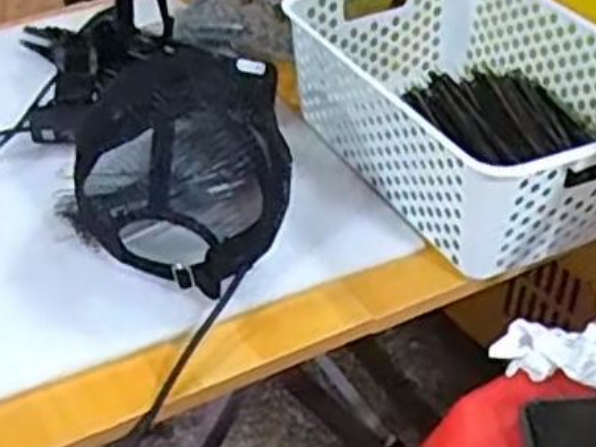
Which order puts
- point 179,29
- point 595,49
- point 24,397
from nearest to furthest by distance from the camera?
point 24,397 → point 595,49 → point 179,29

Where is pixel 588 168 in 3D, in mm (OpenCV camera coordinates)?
(197, -37, 657)

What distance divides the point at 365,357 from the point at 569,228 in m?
0.553

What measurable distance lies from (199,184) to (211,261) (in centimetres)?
11.7

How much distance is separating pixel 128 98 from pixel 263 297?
0.207 metres

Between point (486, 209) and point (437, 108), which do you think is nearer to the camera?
point (486, 209)

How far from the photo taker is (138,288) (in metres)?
0.673

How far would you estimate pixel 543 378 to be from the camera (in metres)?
0.665

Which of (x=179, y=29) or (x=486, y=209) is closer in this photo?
(x=486, y=209)

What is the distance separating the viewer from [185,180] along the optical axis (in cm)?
75.1

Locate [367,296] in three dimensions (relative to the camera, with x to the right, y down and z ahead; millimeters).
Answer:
(51, 54, 701)

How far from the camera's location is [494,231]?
668 millimetres

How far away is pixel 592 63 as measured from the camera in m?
0.791

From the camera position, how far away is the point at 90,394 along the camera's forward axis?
2.101ft

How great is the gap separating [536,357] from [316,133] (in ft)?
1.021

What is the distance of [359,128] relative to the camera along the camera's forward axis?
2.516ft

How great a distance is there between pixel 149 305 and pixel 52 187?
166 millimetres

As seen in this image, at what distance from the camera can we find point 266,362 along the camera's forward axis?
0.641 meters

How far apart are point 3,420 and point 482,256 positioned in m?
0.356

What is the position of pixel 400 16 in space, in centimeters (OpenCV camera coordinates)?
(9.5, -19.2, 89.0)

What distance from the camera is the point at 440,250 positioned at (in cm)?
70.9

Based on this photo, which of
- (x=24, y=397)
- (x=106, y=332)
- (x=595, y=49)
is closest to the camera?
(x=24, y=397)
